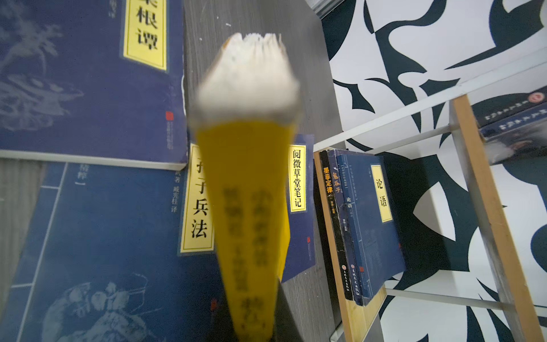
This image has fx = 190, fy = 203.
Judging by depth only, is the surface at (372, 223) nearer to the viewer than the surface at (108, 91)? no
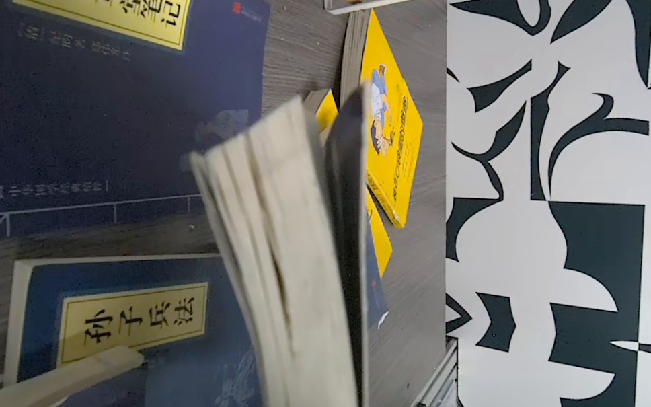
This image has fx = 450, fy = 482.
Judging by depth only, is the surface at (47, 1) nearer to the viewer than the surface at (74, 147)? yes
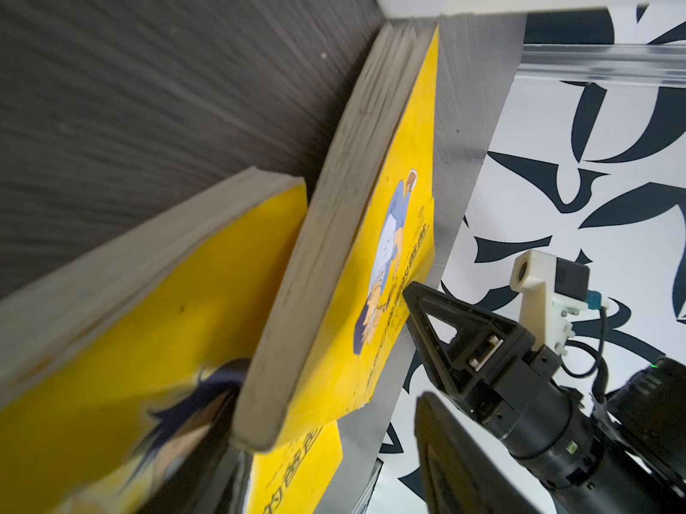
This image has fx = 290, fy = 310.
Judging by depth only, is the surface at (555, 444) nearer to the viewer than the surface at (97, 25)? no
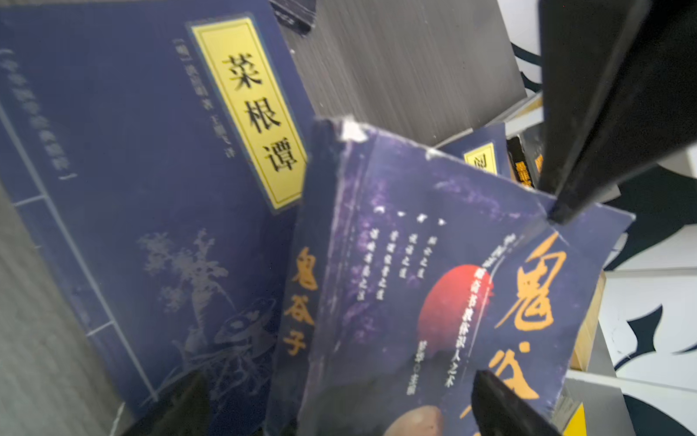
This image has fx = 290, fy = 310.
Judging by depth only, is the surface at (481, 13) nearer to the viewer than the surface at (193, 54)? no
